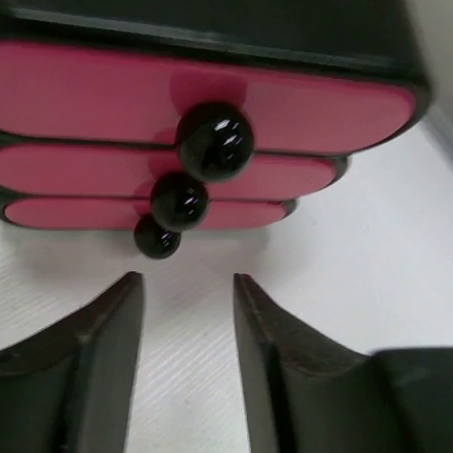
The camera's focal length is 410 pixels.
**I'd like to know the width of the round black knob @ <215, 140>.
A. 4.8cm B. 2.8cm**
B. 2.8cm

